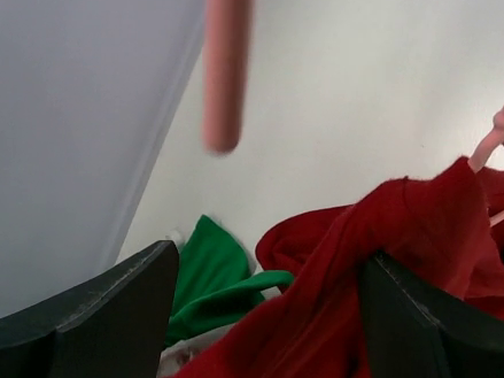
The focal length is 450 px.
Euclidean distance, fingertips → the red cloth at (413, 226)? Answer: About 4.9 centimeters from the red cloth at (413, 226).
